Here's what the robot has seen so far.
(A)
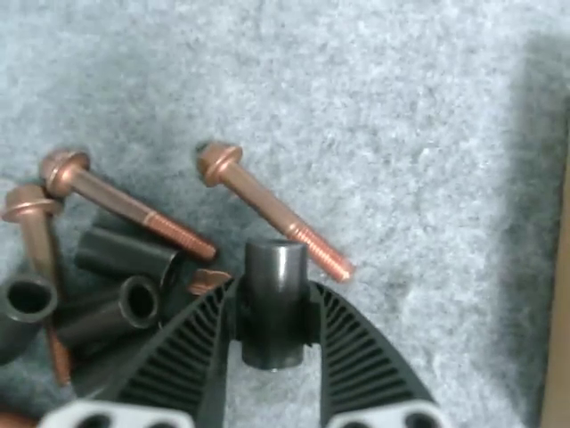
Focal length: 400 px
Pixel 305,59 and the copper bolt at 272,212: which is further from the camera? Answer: pixel 305,59
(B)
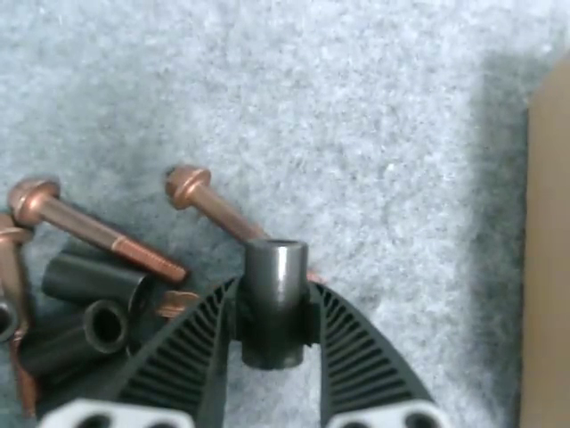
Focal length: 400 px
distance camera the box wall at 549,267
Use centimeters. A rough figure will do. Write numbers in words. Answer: fourteen centimetres
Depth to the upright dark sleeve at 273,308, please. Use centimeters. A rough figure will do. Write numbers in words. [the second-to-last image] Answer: eleven centimetres
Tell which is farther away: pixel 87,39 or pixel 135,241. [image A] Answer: pixel 87,39
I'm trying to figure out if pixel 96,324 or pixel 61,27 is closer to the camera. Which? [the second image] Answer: pixel 96,324
